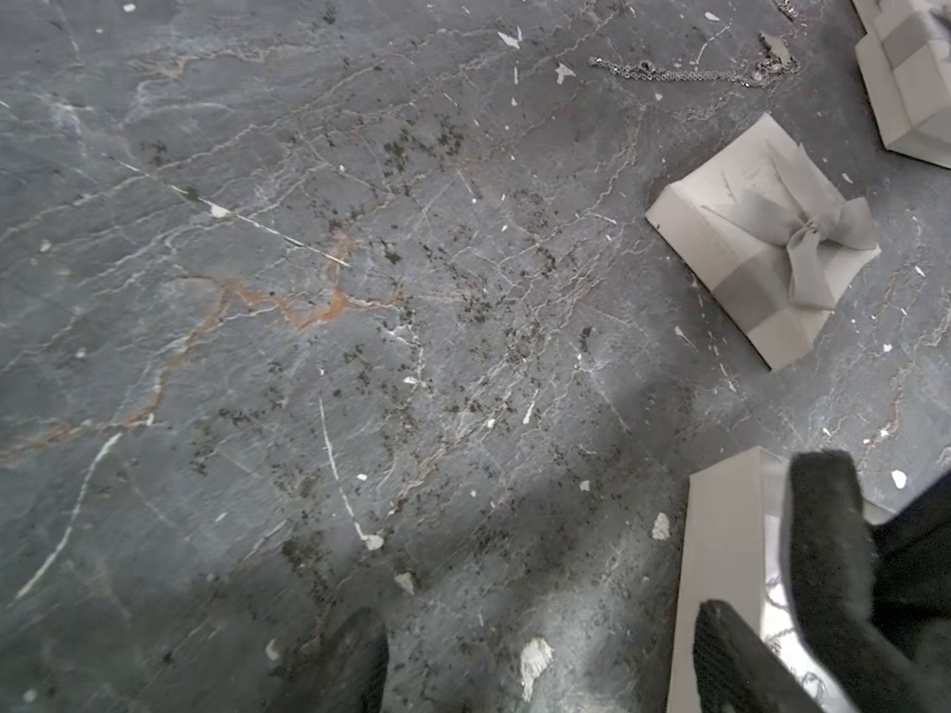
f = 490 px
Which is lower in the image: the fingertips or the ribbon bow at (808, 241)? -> the fingertips
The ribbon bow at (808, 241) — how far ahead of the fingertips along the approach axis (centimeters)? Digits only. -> 11.1
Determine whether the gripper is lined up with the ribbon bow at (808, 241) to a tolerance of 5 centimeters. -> no
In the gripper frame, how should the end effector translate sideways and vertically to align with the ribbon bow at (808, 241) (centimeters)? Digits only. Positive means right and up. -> [9.5, 4.5]
